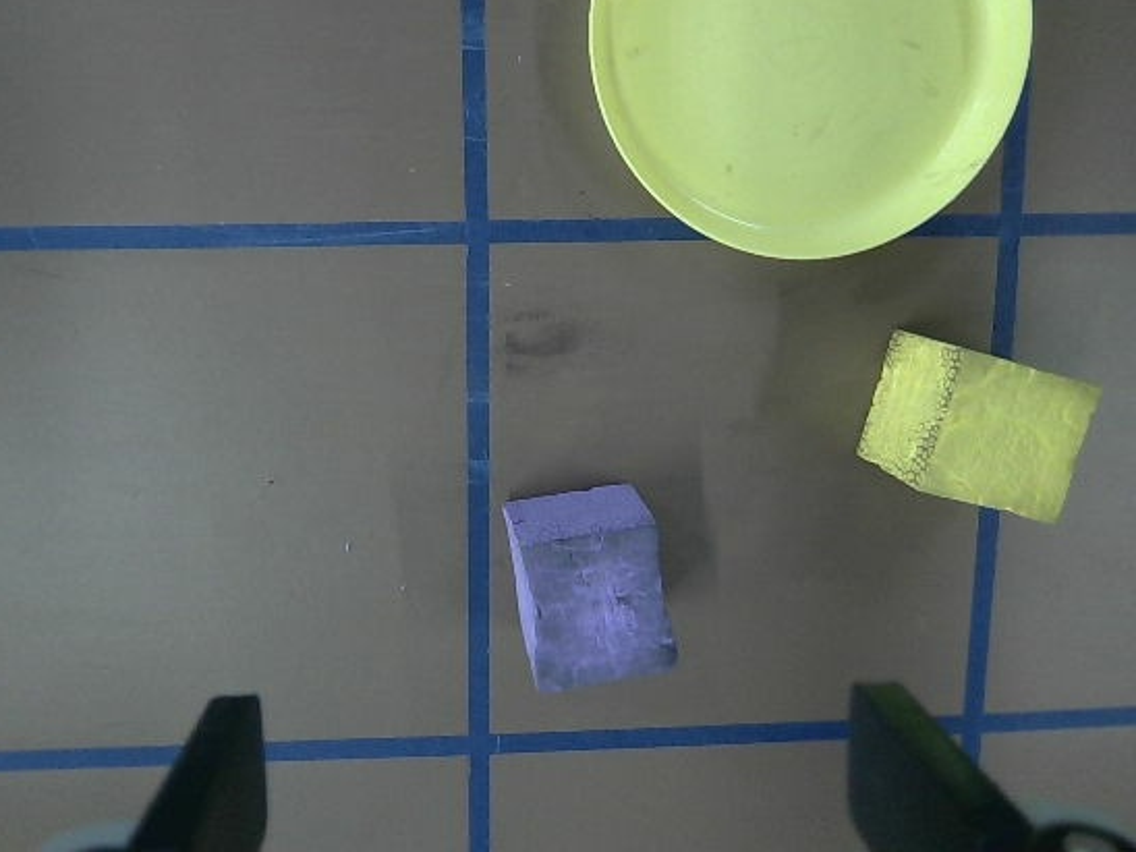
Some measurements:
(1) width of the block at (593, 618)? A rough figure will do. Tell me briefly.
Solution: Edge to edge, the block at (593, 618) spans 0.06 m.
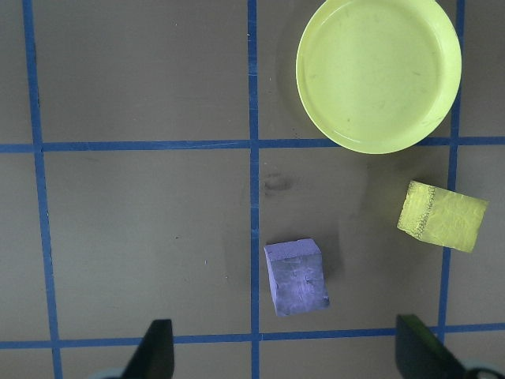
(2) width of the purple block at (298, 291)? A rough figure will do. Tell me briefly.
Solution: Edge to edge, the purple block at (298, 291) spans 0.06 m.
